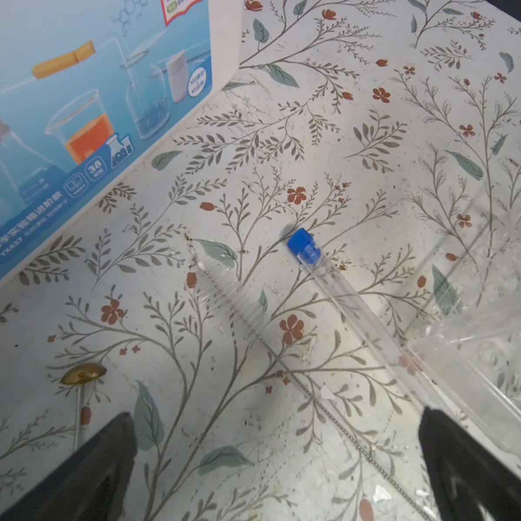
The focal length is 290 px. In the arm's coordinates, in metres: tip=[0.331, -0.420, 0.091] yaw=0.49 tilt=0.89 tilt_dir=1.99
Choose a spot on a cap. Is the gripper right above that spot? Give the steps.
Cap: at (302, 245)
Spot straight below the gripper: (264, 418)
Offset right in the picture ≈ 0.022 m
Offset up in the picture ≈ 0.092 m
Picture right, in the arm's axes = (cos(yaw), sin(yaw)) = (cos(0.49), sin(0.49)) = (0.882, 0.471)
Picture up, in the arm's axes = (-sin(yaw), cos(yaw)) = (-0.471, 0.882)
Move = offset right × picture right + offset up × picture up = 0.022 × (0.882, 0.471) + 0.092 × (-0.471, 0.882) = (-0.024, 0.092) m
Goal = tip + move = (0.331, -0.420) + (-0.024, 0.092) = (0.307, -0.328) m
Distance to move = √((-0.024)² + 0.092²) = 0.095 m
Lined up (within 0.02 m)? 0.095 ≥ 0.02, so no
